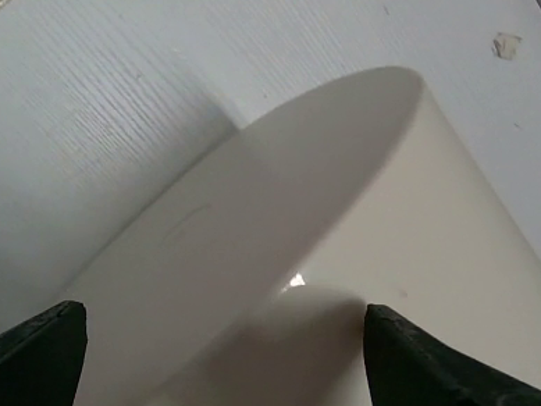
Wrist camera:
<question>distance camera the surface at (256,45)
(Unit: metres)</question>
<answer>It's 0.398m away.</answer>
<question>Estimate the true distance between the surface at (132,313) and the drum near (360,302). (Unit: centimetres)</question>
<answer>It's about 9.0cm.</answer>
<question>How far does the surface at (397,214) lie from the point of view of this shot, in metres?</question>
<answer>It's 0.159m away.</answer>
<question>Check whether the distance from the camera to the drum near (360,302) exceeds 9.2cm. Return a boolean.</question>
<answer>True</answer>
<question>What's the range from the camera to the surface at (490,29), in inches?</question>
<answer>I'd estimate 19.0in.</answer>
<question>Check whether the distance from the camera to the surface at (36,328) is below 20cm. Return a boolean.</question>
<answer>True</answer>
